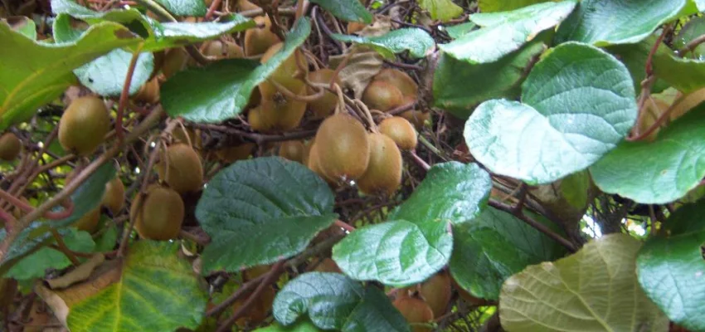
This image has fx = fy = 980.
the green leaf located at x=556, y=117 estimated length	13 cm
the brown fuzzy kiwi located at x=342, y=148 depth estimate	86 cm
the green leaf located at x=556, y=117 camera distance	75 cm
